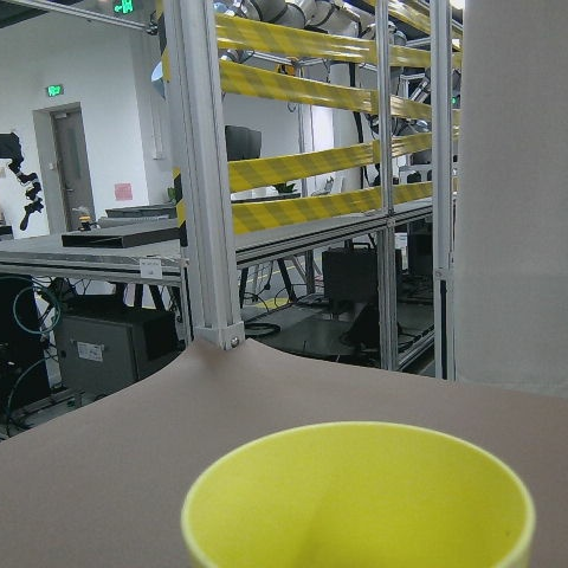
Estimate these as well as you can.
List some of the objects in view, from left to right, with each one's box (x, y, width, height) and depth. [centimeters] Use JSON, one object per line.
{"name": "yellow cup", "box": [181, 422, 354, 146], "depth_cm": 15.1}
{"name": "yellow striped tape", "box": [215, 14, 216, 53], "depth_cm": 179.8}
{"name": "yellow striped tape", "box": [219, 60, 212, 60], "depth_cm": 205.1}
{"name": "yellow striped tape", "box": [228, 133, 204, 60], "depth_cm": 184.6}
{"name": "yellow striped tape", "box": [232, 182, 200, 52], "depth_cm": 158.0}

